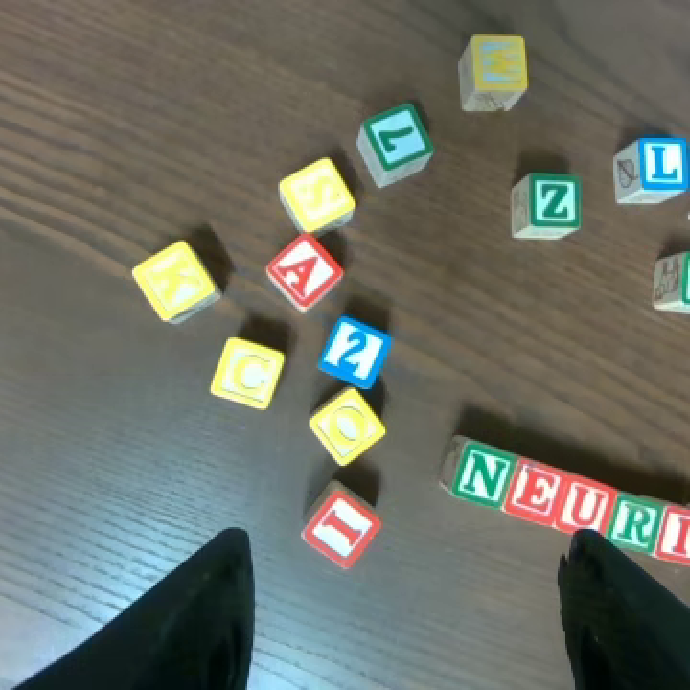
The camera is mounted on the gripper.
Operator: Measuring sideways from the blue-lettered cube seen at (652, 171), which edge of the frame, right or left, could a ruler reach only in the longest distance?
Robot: Left
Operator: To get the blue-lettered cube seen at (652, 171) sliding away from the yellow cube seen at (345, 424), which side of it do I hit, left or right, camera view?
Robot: Left
